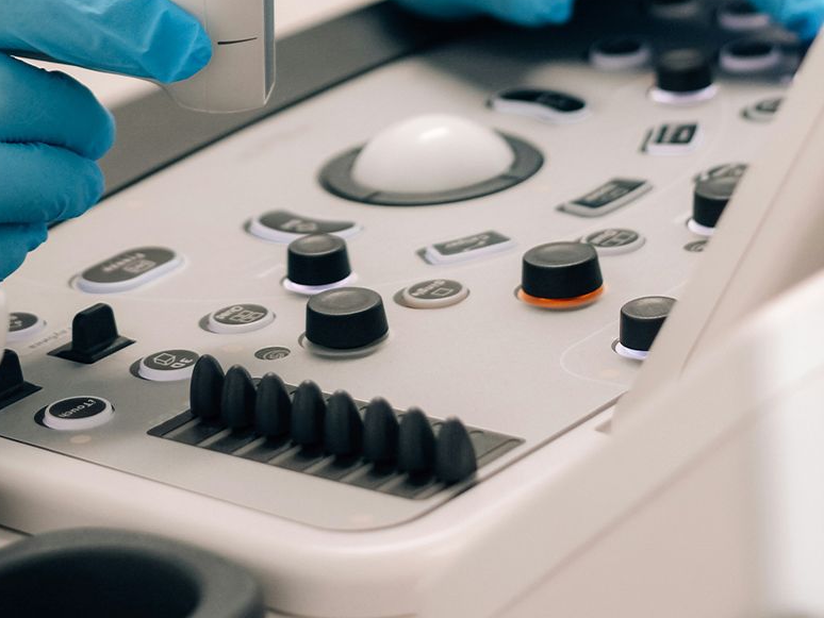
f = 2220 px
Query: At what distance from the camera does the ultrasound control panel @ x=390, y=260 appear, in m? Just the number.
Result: 0.596
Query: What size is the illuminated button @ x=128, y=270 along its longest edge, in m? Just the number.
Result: 0.030
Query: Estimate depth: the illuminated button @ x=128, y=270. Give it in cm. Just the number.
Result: 60.6
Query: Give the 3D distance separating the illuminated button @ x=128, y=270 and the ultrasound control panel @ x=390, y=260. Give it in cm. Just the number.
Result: 7.1
